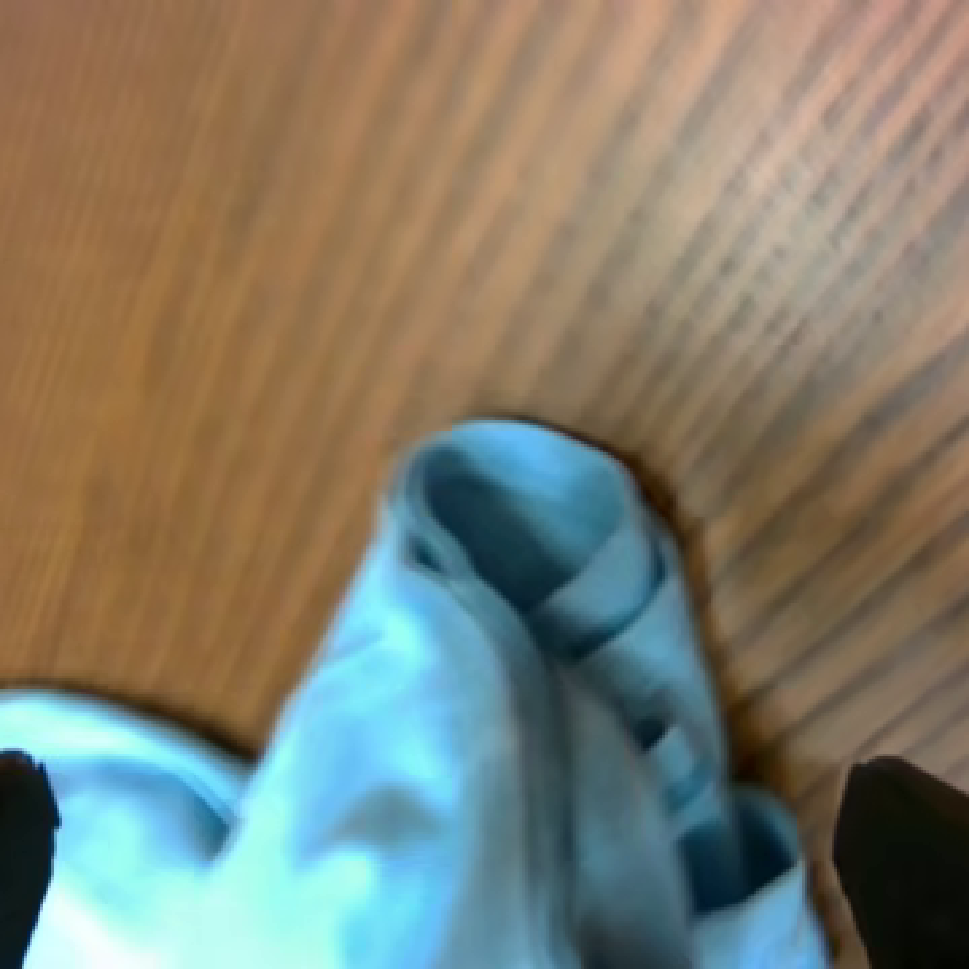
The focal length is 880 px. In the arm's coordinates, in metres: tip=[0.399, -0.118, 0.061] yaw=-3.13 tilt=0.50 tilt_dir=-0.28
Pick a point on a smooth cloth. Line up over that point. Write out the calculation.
Smooth cloth: pixel (550, 835)
Spot straight below the gripper: (603, 613)
Error right in the picture ≈ 0.001 m
Error up in the picture ≈ -0.028 m
Picture right, in the arm's axes = (cos(yaw), sin(yaw)) = (cos(-3.13), sin(-3.13)) = (-1.000, -0.012)
Picture up, in the arm's axes = (-sin(yaw), cos(yaw)) = (0.012, -1.000)
Move = error right · picture right + error up · picture up = 0.001 · (-1.000, -0.012) + (-0.028) · (0.012, -1.000) = (-0.001, 0.028) m
Target = tip + move = (0.399, -0.118) + (-0.001, 0.028) = (0.398, -0.090) m
Length of the move = √((-0.001)² + 0.028²) = 0.028 m
Lined up already (within 0.02 m)? 0.028 ≥ 0.02, so no
